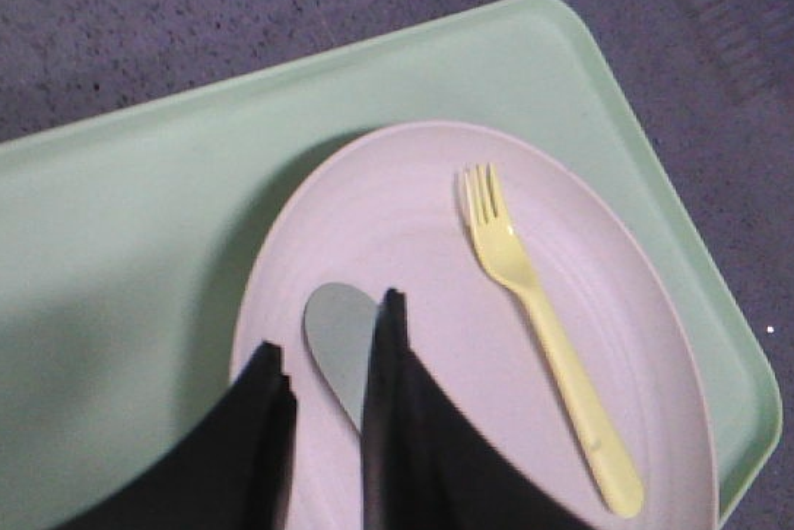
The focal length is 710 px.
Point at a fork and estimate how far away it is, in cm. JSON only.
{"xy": [501, 253], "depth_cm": 31.8}
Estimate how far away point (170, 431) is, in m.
0.222
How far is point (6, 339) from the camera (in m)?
0.209
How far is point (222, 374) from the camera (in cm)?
23.7
